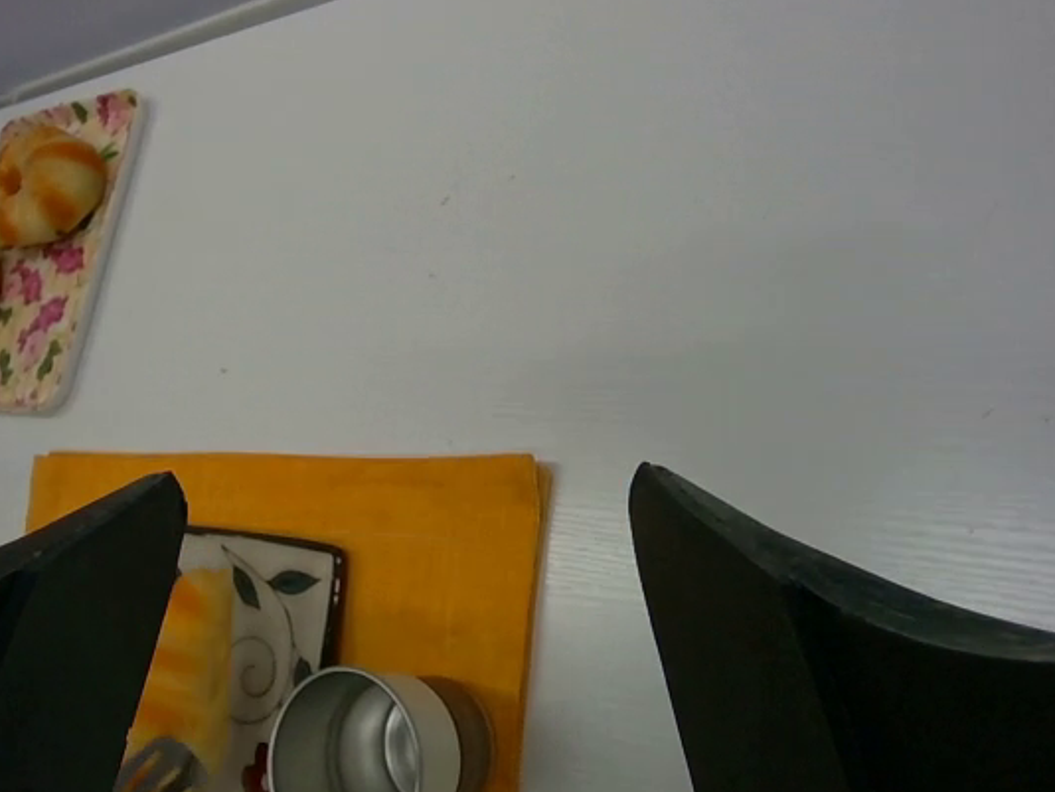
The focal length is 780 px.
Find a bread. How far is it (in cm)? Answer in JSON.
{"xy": [44, 180], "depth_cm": 63.0}
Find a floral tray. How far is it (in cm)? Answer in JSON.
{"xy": [18, 364], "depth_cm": 66.3}
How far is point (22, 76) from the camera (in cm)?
82.5
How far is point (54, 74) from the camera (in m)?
0.806
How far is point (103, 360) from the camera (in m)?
0.610
